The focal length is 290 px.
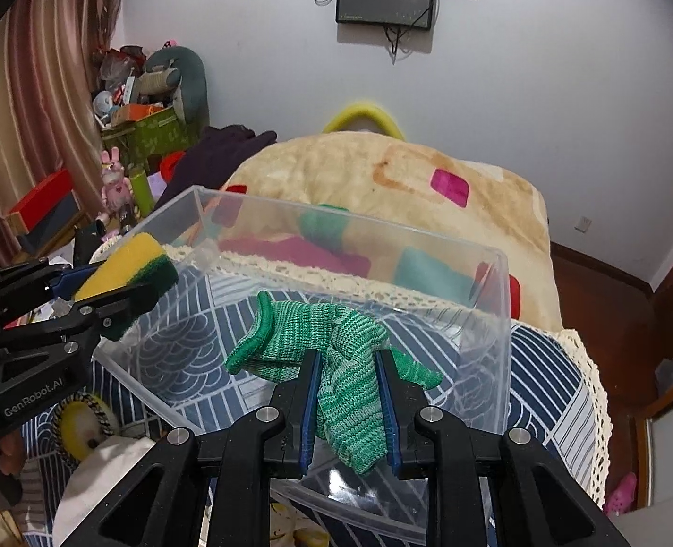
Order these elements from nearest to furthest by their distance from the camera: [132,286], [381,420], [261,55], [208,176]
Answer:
1. [381,420]
2. [132,286]
3. [208,176]
4. [261,55]

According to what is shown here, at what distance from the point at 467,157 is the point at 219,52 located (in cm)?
138.4

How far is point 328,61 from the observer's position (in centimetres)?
108.4

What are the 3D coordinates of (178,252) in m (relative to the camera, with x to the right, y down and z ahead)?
(-0.138, -0.019, 0.230)

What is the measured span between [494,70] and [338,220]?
4.163 ft

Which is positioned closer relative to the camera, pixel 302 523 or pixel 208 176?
pixel 302 523

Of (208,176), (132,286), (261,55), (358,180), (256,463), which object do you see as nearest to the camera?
(256,463)

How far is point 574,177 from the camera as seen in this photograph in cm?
103.9

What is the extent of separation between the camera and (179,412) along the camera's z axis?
0.505 feet

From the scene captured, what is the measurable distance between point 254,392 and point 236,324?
6.0 centimetres

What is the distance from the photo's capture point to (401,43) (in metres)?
0.938

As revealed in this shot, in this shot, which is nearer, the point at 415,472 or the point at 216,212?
the point at 415,472

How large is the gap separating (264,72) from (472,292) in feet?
4.914

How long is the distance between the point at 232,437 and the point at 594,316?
1654 millimetres

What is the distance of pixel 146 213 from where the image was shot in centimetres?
83.0

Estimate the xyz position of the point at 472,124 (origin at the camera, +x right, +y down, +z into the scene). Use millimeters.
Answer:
(603, -680, 1097)

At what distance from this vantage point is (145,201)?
0.808 metres

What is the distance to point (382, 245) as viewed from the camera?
196 millimetres

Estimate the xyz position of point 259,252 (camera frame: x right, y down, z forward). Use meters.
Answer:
(-0.066, -0.019, 0.245)

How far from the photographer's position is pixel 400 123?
1209 millimetres

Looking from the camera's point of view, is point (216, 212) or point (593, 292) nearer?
point (216, 212)

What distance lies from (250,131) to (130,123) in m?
0.791

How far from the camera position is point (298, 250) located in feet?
0.748
